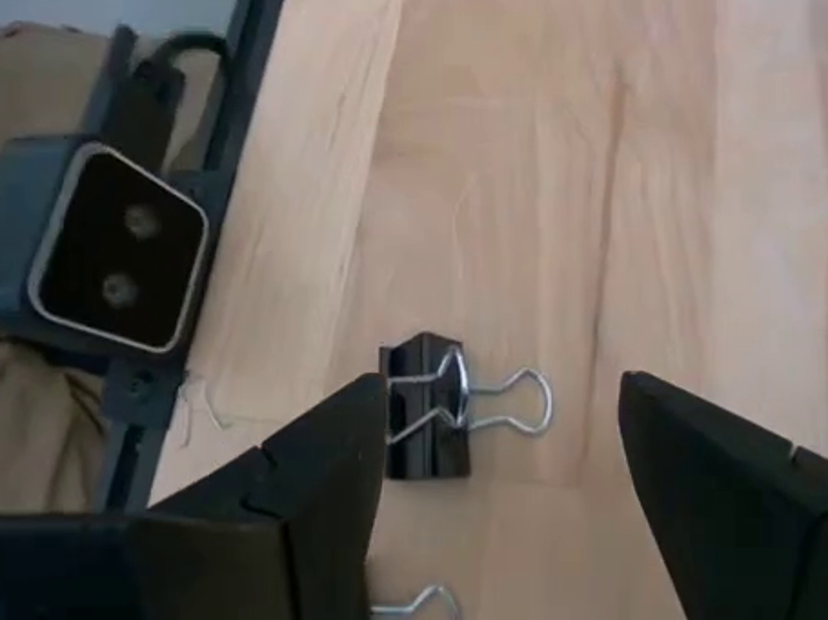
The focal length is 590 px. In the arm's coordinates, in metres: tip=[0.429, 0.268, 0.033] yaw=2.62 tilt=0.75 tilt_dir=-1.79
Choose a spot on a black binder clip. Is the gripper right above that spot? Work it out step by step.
Black binder clip: at (428, 413)
Spot straight below the gripper: (525, 418)
Error right in the image ≈ -0.022 m
Error up in the image ≈ 0.001 m
Image right, in the arm's axes = (cos(yaw), sin(yaw)) = (cos(2.62), sin(2.62)) = (-0.867, 0.498)
Image up, in the arm's axes = (-sin(yaw), cos(yaw)) = (-0.498, -0.867)
Move = error right × image right + error up × image up = -0.022 × (-0.867, 0.498) + 0.001 × (-0.498, -0.867) = (0.019, -0.012) m
Target = tip + move = (0.429, 0.268) + (0.019, -0.012) = (0.448, 0.256) m
Length of the move = √(0.019² + (-0.012)²) = 0.022 m
Lined up (within 0.02 m)? 0.022 ≥ 0.02, so no
